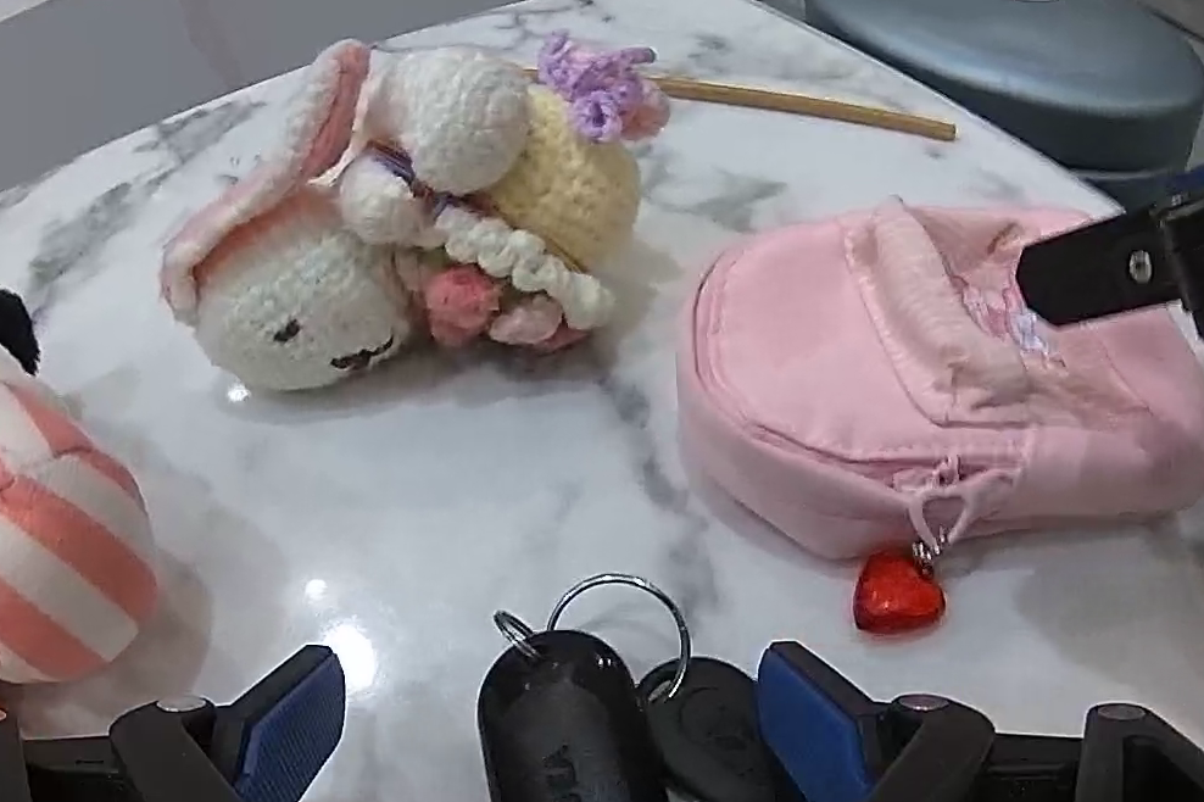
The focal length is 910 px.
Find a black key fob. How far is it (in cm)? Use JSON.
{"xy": [575, 778], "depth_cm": 14.3}
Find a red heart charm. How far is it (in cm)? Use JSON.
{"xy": [901, 596], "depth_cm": 17.1}
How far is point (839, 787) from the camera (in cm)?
10.7
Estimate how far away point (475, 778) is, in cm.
16.3
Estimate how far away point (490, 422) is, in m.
0.225
